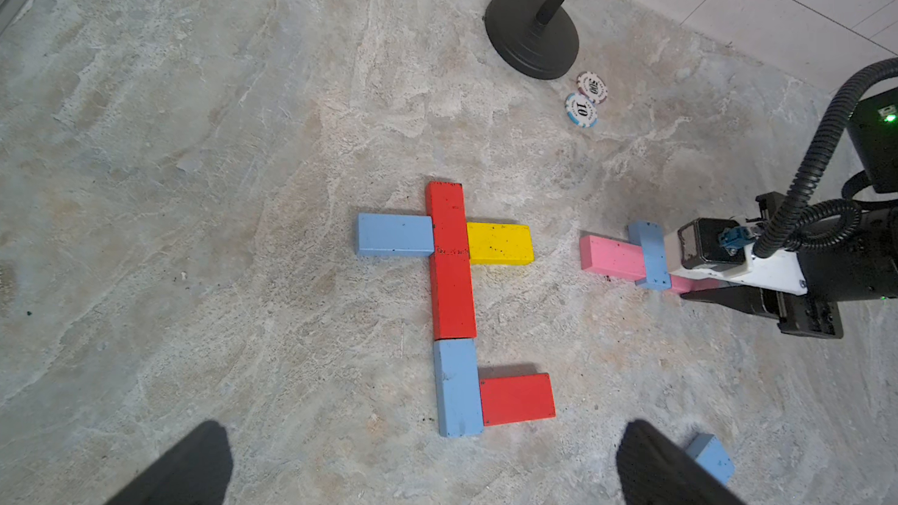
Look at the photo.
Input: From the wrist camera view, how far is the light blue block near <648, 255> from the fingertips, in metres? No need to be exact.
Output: about 0.36 meters
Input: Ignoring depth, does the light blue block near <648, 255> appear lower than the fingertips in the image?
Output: no
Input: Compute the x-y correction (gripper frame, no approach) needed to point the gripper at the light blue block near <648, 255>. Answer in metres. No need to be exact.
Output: right: 0.21 meters, down: 0.13 meters
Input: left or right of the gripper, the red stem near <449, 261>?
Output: right
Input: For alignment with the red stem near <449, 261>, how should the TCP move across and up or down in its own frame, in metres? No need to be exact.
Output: right: 0.02 meters, down: 0.10 meters
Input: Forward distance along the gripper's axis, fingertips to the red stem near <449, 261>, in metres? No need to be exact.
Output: about 0.20 meters
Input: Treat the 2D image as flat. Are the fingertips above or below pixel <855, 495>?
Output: above
